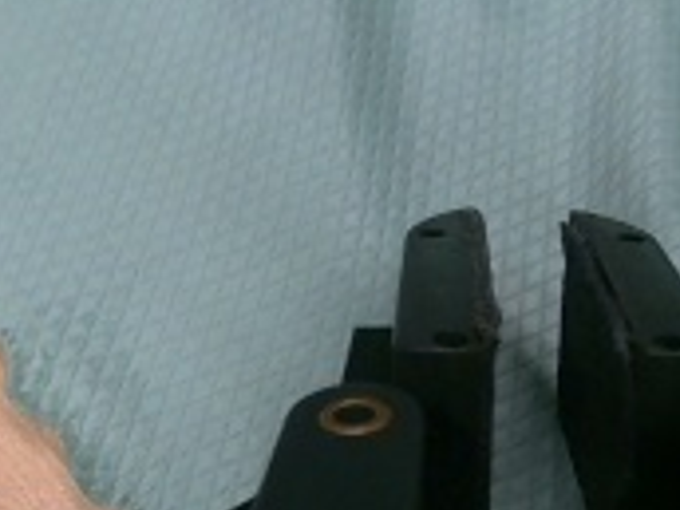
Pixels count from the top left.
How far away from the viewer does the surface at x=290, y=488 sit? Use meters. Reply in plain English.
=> Approximately 0.063 metres.
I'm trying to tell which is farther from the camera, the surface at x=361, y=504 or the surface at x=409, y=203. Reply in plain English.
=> the surface at x=409, y=203
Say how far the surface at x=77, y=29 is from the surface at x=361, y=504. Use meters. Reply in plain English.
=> About 0.107 metres.
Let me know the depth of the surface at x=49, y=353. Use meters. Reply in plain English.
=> The depth is 0.123 metres.
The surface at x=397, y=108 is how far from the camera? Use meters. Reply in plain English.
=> About 0.133 metres.
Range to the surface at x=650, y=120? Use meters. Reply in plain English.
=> 0.129 metres or so.
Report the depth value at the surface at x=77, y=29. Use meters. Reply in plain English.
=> About 0.144 metres.
